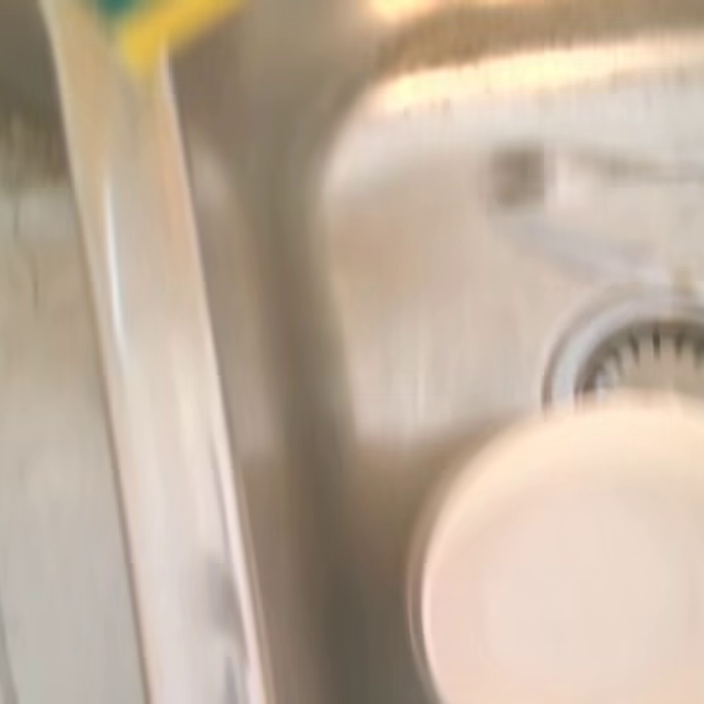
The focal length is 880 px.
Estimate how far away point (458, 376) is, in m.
0.404
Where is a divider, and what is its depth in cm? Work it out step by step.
Location: (159, 426)
Endpoints: (101, 359), (211, 342)
Size in pixels = sqrt((211 - 101)^2 + (359 - 342)^2) = 111 px
Real size ≈ 2.8 cm
Distance = focal length * real size / size in pixels = 880 * 2.8 / 111 = 22.2 cm
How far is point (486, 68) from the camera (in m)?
0.410
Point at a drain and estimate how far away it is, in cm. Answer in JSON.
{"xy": [672, 368], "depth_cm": 40.7}
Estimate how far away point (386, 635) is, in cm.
39.8
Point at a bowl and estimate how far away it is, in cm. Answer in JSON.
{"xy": [621, 563], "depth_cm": 33.6}
